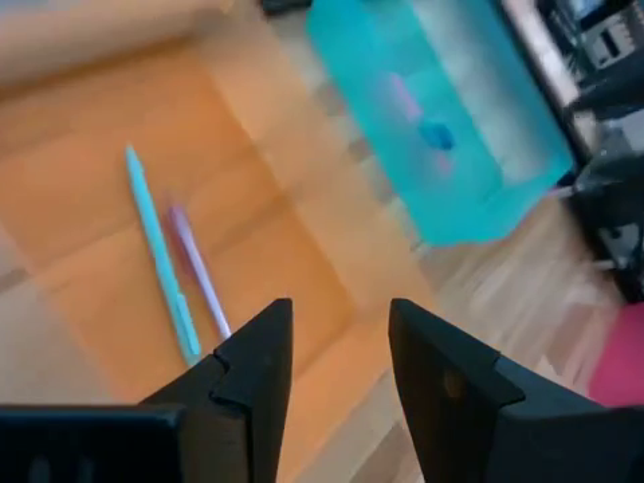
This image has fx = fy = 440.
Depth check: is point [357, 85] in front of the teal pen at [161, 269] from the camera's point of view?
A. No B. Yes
A. No

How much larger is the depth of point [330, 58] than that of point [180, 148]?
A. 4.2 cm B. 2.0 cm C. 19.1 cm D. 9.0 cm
D. 9.0 cm

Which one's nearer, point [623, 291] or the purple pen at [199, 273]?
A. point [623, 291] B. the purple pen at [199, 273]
B. the purple pen at [199, 273]

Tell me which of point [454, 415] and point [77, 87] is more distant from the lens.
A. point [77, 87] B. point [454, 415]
A. point [77, 87]

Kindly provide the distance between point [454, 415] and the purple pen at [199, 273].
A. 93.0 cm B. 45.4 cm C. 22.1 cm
C. 22.1 cm

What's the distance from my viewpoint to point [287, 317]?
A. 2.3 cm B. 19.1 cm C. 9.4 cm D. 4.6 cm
C. 9.4 cm

